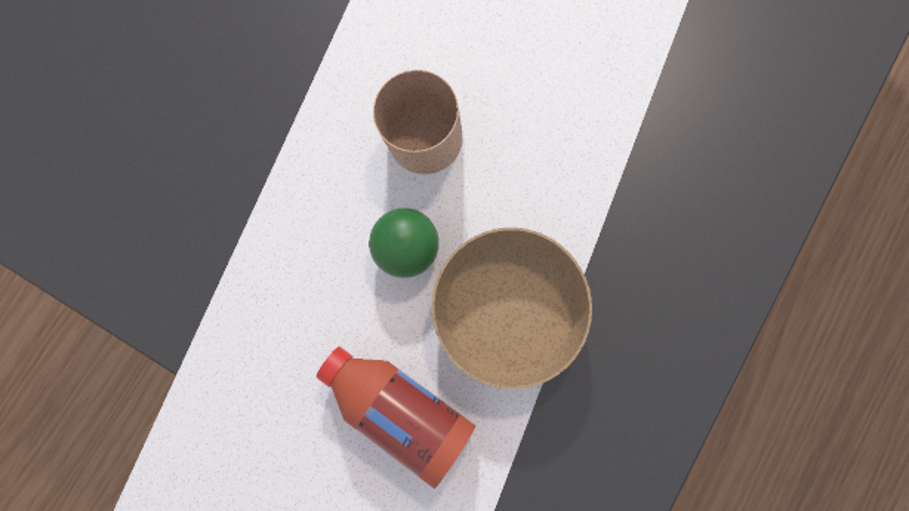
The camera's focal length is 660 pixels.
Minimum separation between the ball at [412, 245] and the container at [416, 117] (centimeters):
3.6
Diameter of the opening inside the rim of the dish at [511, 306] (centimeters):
11.8
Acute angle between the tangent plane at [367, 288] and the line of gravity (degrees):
90
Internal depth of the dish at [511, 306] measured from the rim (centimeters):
4.1
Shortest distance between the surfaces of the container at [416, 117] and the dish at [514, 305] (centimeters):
7.1
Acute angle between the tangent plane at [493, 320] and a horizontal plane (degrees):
0
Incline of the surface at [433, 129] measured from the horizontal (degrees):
0
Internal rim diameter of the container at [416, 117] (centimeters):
6.4
